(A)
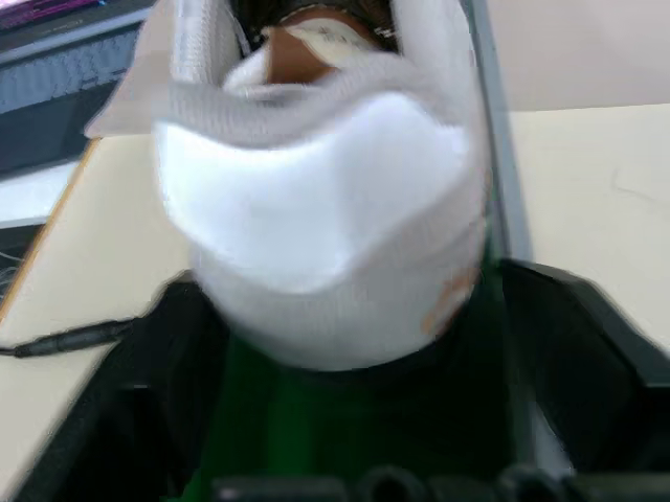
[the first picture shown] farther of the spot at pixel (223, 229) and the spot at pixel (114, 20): The spot at pixel (114, 20).
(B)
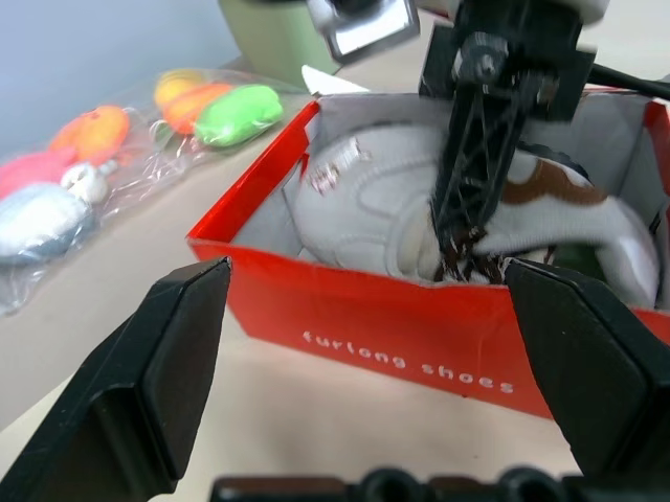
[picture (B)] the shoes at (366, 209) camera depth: 18.8 cm.
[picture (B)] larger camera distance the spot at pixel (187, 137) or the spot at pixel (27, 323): The spot at pixel (187, 137).
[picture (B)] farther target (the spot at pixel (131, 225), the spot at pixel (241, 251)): The spot at pixel (131, 225).
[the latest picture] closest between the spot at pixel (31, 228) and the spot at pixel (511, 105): The spot at pixel (511, 105).
